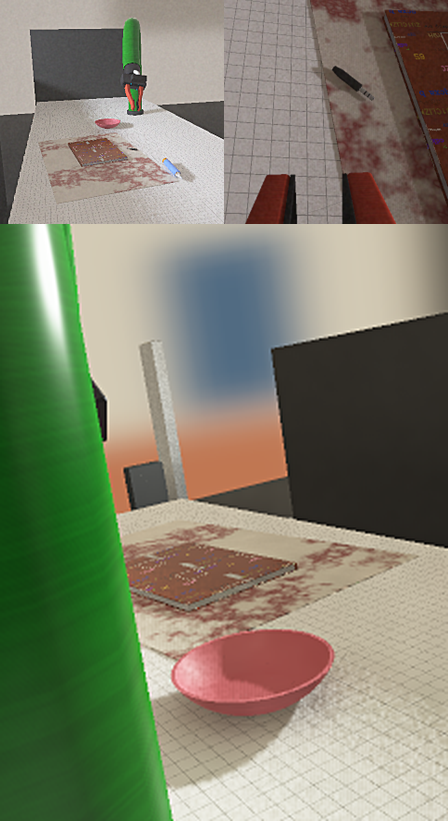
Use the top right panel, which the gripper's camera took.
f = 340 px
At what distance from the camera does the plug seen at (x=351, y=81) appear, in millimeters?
roughly 271 mm

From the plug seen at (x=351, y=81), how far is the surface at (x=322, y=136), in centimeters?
roughly 5.2 cm

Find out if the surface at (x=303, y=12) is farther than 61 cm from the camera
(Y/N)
N

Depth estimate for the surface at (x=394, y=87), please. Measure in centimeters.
roughly 28.6 cm

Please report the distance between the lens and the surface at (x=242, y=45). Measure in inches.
roughly 10.8 in

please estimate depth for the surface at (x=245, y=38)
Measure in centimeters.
roughly 27.8 cm

